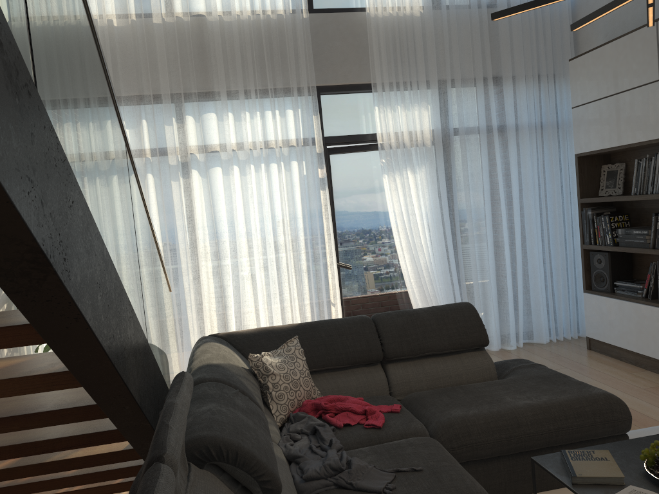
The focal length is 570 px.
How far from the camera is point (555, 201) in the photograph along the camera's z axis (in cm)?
518

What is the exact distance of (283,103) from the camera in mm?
4705

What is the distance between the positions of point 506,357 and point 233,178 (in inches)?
110

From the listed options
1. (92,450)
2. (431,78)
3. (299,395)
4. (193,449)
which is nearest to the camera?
(193,449)

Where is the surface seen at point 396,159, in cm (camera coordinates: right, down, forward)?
(57, -75, 486)

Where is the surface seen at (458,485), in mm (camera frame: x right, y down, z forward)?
(448, 831, 1984)

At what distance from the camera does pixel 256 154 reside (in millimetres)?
4698

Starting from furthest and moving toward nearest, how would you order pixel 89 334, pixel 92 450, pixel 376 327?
pixel 376 327 > pixel 92 450 > pixel 89 334

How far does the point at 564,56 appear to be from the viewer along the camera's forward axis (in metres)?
5.17

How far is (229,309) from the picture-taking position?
481 centimetres

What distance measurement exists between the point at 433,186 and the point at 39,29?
13.3 ft

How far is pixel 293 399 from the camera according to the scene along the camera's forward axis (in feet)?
9.38

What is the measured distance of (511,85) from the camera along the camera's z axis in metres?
5.06

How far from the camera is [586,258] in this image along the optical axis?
16.1 feet

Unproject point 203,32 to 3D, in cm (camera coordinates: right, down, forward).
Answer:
(-104, -177, 472)

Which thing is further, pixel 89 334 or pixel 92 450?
pixel 92 450

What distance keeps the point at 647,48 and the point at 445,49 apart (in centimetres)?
156

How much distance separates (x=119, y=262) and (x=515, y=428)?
6.18 feet

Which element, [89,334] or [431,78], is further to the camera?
[431,78]

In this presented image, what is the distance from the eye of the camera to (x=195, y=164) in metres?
4.70

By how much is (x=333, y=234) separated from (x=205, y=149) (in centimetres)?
127

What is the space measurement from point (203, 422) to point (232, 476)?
191 millimetres

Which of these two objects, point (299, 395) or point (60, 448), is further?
point (299, 395)
